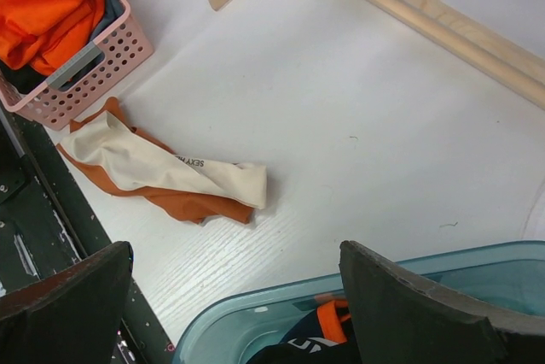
> How big is the sideways gap from the hand to the teal bin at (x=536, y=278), and which way? In cm, please.
23.9 to the right
> Is the white cloth at (x=140, y=166) inside 20cm of the manipulator's finger tips?
no
> How far must I push the gripper forward so the fingertips line up with the teal bin? In cm, please. Number only.
5.8
